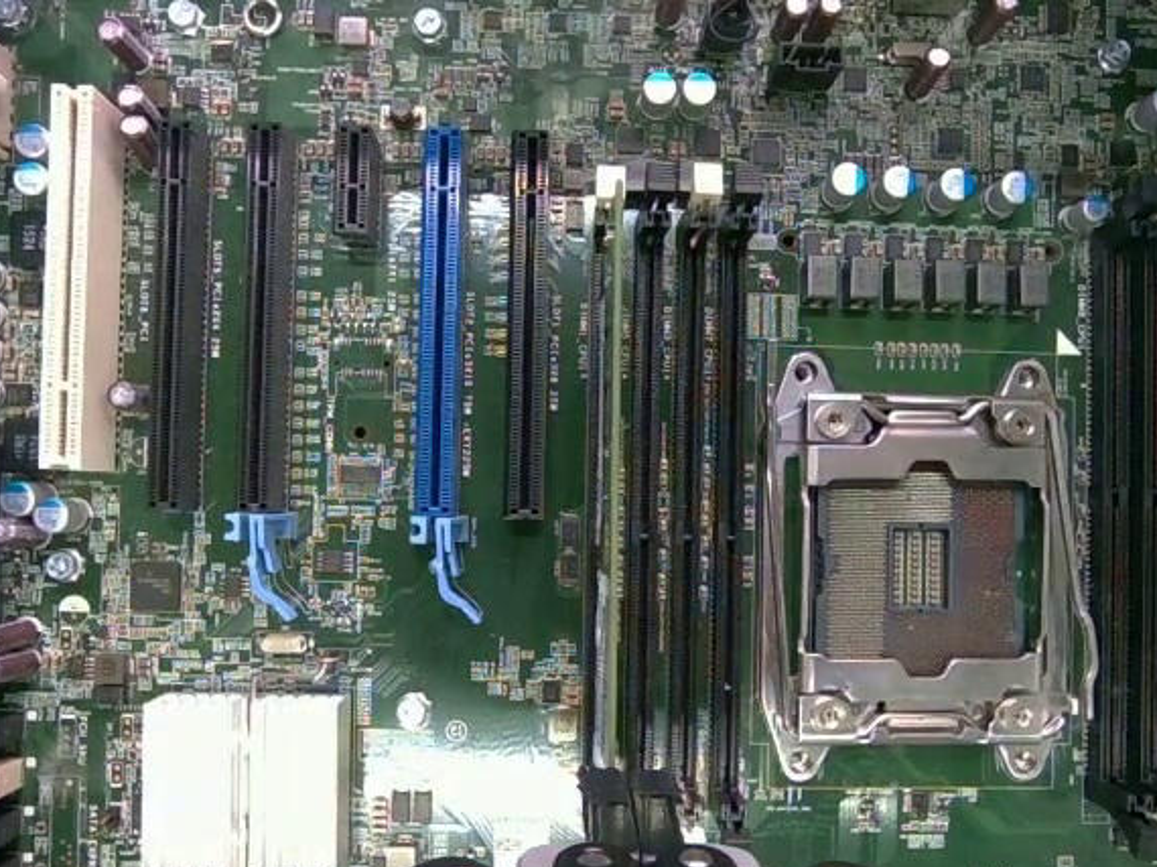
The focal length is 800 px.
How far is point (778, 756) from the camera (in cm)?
19.4
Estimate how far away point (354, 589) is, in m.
0.19
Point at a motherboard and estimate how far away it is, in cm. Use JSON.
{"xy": [484, 401], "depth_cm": 19.3}
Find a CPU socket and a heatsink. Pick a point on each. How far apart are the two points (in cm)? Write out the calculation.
CPU socket: pixel (922, 610), depth ~ 19.3 cm
Heatsink: pixel (246, 780), depth ~ 18.1 cm
Gap across the image ~ 16.3 cm
Depth gap = 19.3 - 18.1 = 1.2 cm
Straight-line distance = sqrt(gap across the image**2 + depth gap**2) = sqrt(16.3**2 + 1.2**2) = 16.3 cm
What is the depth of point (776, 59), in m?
0.19
